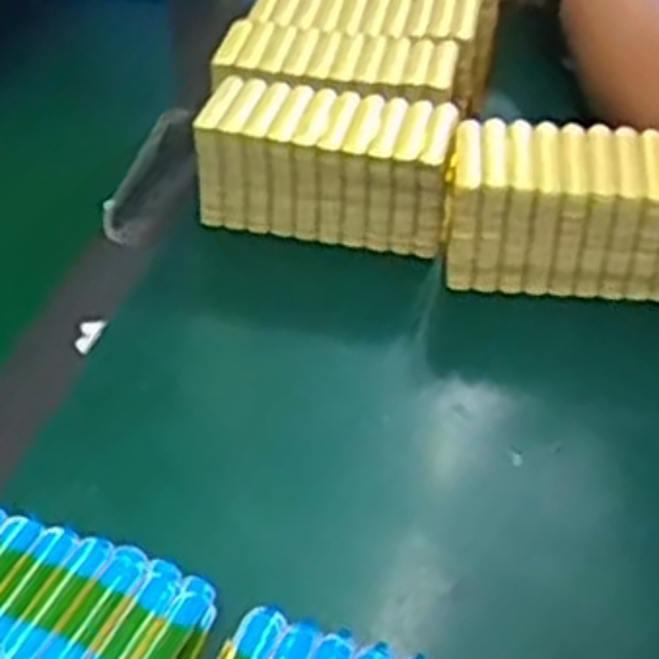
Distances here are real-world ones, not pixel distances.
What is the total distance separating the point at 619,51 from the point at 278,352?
37.1cm

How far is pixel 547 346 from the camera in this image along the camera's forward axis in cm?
72.9

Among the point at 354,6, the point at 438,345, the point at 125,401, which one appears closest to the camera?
the point at 125,401

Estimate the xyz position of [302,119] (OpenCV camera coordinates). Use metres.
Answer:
(-0.017, -0.128, 0.754)

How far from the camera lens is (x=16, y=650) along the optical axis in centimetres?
43.6

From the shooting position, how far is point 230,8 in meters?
0.861

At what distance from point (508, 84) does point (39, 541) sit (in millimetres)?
688

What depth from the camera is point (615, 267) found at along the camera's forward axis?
0.734 meters

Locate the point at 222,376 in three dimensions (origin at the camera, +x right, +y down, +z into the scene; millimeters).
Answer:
(-58, 26, 646)

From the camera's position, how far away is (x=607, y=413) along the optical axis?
0.686 metres

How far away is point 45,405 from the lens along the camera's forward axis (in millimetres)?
667

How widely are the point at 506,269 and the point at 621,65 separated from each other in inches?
9.09

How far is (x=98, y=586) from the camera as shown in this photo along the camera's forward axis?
0.463 metres

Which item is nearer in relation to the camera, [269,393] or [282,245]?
[269,393]

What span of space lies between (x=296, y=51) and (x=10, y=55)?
0.503 meters

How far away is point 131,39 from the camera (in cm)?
112.3

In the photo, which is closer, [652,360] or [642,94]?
[652,360]

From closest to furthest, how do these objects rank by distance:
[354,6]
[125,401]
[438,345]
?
[125,401]
[438,345]
[354,6]

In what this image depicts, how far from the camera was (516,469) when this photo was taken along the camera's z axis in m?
0.612

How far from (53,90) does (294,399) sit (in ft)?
2.373

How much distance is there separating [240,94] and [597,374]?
0.948 ft

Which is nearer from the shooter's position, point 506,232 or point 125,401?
point 125,401

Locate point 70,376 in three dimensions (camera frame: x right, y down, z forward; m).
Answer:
(-0.146, 0.027, 0.671)
